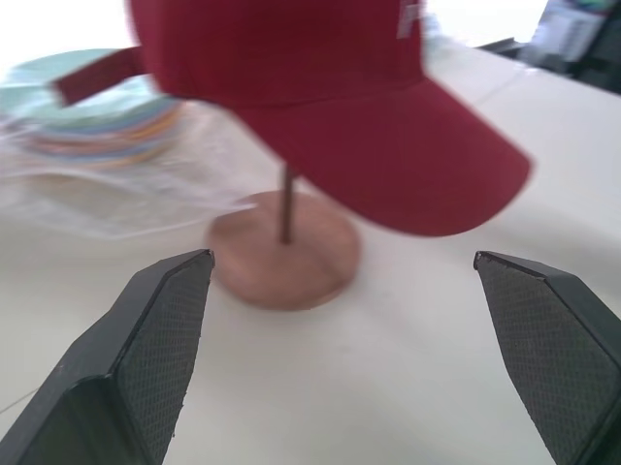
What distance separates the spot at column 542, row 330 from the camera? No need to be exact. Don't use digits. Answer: eight centimetres
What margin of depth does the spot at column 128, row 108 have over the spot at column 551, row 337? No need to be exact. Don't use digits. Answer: thirty centimetres
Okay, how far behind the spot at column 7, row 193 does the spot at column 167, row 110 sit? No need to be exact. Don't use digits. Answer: eight centimetres
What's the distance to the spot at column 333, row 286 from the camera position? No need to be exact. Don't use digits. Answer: thirty-one centimetres
